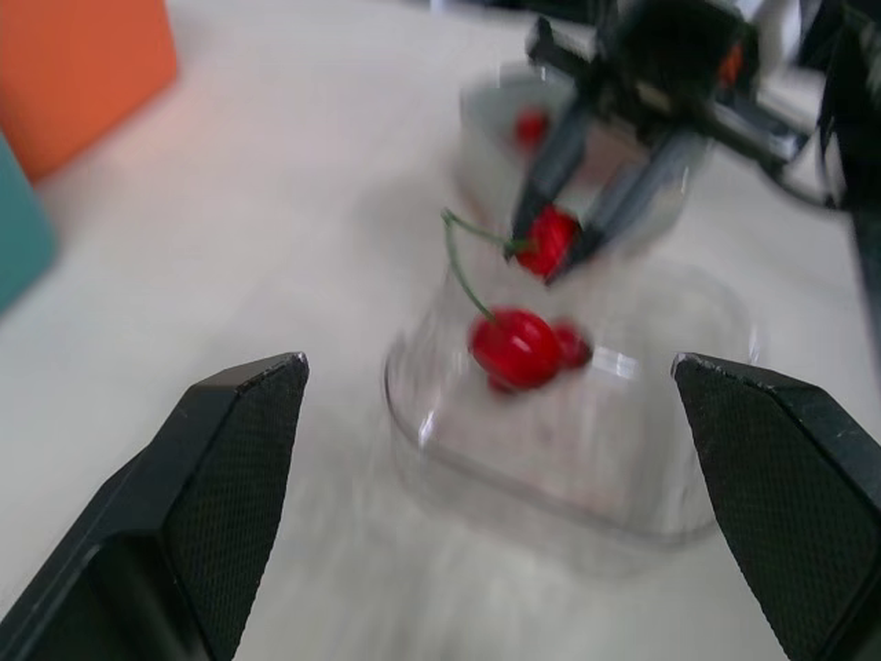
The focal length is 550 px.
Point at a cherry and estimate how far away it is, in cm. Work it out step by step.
Location: (515, 344)
Edges: (493, 309), (538, 386)
Size in pixels = √((538 - 493)² + (386 - 309)²) = 89 px
Real size ≈ 4.7 cm
Depth = focal length · real size / size in pixels = 550 · 4.7 / 89 = 29.0 cm
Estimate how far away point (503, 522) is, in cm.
26.3
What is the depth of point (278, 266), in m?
0.373
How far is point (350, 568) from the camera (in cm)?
24.8
